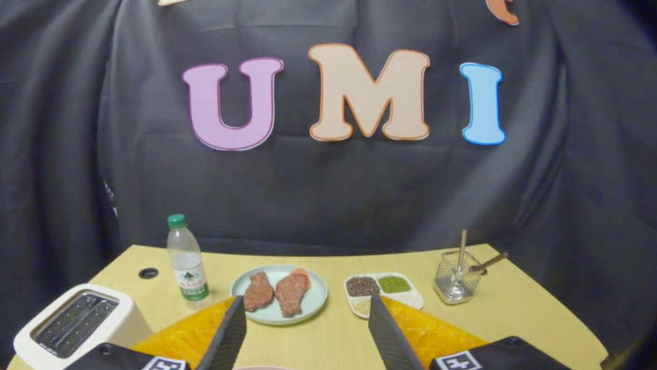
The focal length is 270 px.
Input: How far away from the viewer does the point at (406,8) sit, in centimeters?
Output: roughly 67.6 cm
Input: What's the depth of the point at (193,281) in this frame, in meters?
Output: roughly 0.426 m
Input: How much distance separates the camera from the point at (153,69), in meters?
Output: roughly 0.679 m
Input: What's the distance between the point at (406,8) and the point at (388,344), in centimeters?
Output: roughly 98.1 cm
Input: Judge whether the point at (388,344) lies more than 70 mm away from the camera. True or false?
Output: true
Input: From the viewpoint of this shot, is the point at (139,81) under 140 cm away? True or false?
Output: true
